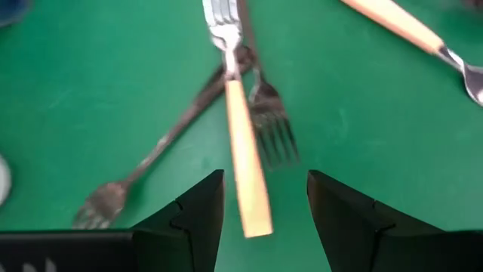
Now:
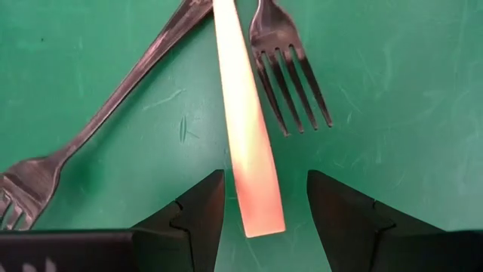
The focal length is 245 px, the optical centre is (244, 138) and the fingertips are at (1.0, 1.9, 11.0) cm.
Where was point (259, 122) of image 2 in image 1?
[255, 156]
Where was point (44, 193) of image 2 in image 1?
[116, 206]
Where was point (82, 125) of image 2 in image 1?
[139, 161]
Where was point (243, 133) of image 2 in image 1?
[244, 163]
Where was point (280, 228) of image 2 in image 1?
[269, 230]
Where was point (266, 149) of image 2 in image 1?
[260, 175]
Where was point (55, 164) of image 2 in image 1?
[124, 186]
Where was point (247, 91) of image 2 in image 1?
[246, 133]
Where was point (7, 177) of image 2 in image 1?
[94, 196]
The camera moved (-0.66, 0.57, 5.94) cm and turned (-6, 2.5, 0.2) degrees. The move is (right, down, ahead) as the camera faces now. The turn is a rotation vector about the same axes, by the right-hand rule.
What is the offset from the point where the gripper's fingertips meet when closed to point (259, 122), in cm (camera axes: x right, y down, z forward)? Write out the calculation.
Match in image 1: (255, 156)
Lens distortion: small
Without the rotation = (255, 156) rotated by (6, -2.5, -0.2) degrees = (244, 130)
Disparity in x = 244 - 259 = -15 px
Pixels from centre = 244 - 244 = 0 px
Depth = (focal length × move right - pixels from centre × move ahead) / disparity = (245 × (-0.66) - 0 × 5.94) / (-15) = (-161.7 - 0) / (-15) = -161.7 / (-15) = 10.8 cm
Right of the camera = (x - centre x) × depth / focal length = (259 - 244) × 10.8 / 245 = 0.7 cm
Down from the camera = (y - centre y) × depth / focal length = (122 - 138) × 10.8 / 245 = -0.7 cm
From the fingertips = (right, down, depth) - fingertips = (0.7, -0.7, 10.8) - (1.0, 1.9, 11.0) = (-0.3, -2.6, -0.2) cm
Between the fingers? no
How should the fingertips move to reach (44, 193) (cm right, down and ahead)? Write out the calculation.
Match in image 1: (116, 206)
Lens distortion: small
Without the rotation = (116, 206) rotated by (6, -2.5, -0.2) degrees = (105, 181)
Disparity in x = 105 - 44 = 61 px
Pixels from centre = 105 - 244 = -139 px
Depth = (focal length × move right - pixels from centre × move ahead) / disparity = (245 × (-0.66) - (-139) × 5.94) / 61 = (-161.7 - (-825.66)) / 61 = 663.96 / 61 = 10.9 cm
Right of the camera = (x - centre x) × depth / focal length = (44 - 244) × 10.9 / 245 = -8.9 cm
Down from the camera = (y - centre y) × depth / focal length = (193 - 138) × 10.9 / 245 = 2.4 cm
From the fingertips = (right, down, depth) - fingertips = (-8.9, 2.4, 10.9) - (1.0, 1.9, 11.0) = (-9.9, 0.5, -0.1) cm
Between the fingers? no
